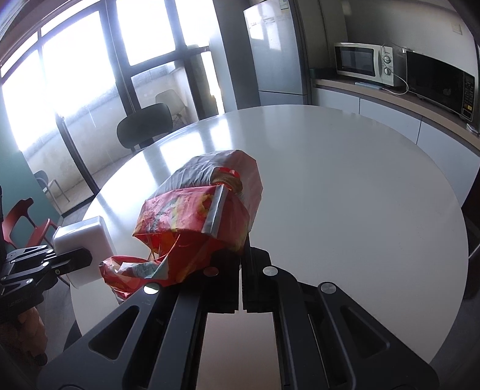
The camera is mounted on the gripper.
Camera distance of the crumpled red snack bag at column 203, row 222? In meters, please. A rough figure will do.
I'd estimate 0.07 meters.
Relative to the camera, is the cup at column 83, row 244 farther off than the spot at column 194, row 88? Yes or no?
no
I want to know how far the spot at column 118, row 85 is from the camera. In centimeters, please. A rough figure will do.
131 centimeters.
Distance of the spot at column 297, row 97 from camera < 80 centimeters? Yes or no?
no
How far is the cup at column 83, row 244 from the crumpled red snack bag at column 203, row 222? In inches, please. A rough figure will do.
approx 6 inches
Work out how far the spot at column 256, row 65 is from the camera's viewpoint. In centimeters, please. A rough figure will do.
Depth: 125 centimeters.
